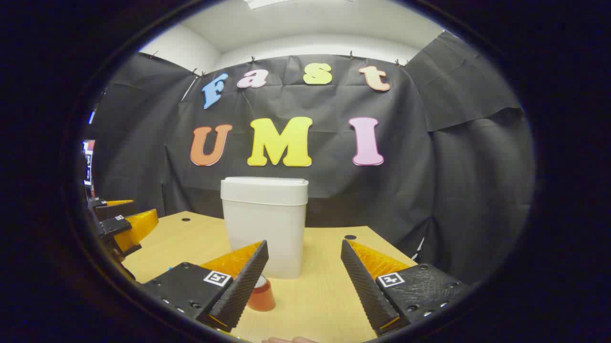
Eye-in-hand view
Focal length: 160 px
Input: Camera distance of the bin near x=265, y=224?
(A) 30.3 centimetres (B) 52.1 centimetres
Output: A
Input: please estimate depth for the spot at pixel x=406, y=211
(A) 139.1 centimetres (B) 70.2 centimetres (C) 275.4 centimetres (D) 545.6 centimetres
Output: B
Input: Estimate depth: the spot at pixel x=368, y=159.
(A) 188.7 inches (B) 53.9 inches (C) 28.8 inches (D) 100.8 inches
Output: C
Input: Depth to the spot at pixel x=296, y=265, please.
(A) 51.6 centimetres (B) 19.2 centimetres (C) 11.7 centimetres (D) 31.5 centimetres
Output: D
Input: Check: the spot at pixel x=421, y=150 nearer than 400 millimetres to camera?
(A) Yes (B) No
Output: B
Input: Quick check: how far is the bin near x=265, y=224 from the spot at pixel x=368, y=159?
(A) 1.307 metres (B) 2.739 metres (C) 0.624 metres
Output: C
